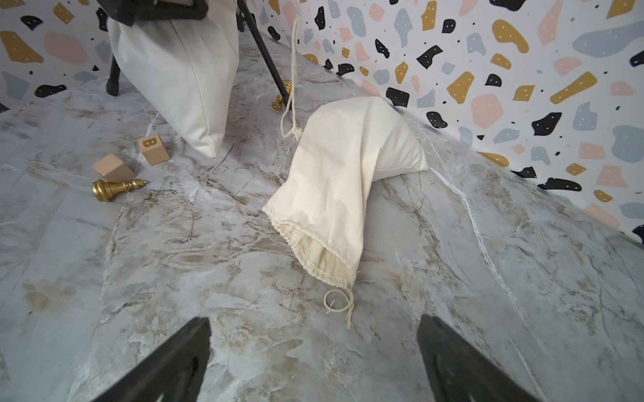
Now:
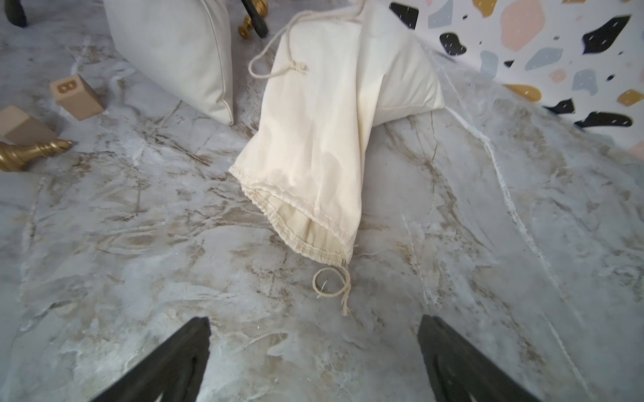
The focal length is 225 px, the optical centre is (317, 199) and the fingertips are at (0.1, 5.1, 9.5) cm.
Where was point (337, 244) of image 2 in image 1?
[344, 270]
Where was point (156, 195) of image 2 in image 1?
[205, 225]
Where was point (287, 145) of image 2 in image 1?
[309, 193]
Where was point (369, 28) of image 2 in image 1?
[370, 115]
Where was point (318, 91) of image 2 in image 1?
[333, 156]
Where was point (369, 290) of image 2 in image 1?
[368, 310]
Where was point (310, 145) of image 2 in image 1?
[325, 194]
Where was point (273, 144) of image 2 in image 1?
[298, 191]
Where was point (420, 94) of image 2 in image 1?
[408, 160]
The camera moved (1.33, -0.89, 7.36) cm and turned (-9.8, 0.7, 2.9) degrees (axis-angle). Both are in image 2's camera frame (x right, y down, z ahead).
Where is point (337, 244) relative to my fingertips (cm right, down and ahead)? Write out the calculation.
Same point in image 1: (344, 270)
Lens distortion: small, but non-square pixels can throw off triangulation
Estimated depth ~ 23.0 cm
Right of the camera ~ 2.1 cm
Down from the camera ~ 4.3 cm
From the fingertips = (right, down, depth) - fingertips = (2.1, 4.3, 23.0) - (0.1, 5.1, 9.5) = (2.0, -0.8, 13.5) cm
Between the fingers? no
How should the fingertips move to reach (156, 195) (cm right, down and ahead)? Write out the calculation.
Same point in image 1: (205, 225)
Lens distortion: small
Corrected for the turn = (205, 225) rotated by (9.8, -0.7, -2.9) degrees = (203, 192)
Parallax in x = 203 - 156 = 47 px
Pixels from centre = 203 - 317 = -114 px
Depth = (focal length * move right - pixels from centre * move ahead) / parallax = (225 * 1.33 - (-114) * 7.36) / 47 = (299.25 - (-839.04)) / 47 = 1138.29 / 47 = 24.2 cm
Right of the camera = (x - centre x) * depth / focal length = (156 - 317) * 24.2 / 225 = -17.3 cm
Down from the camera = (y - centre y) * depth / focal length = (195 - 199) * 24.2 / 225 = -0.4 cm
From the fingertips = (right, down, depth) - fingertips = (-17.3, -0.4, 24.2) - (0.1, 5.1, 9.5) = (-17.4, -5.5, 14.7) cm
Between the fingers? no
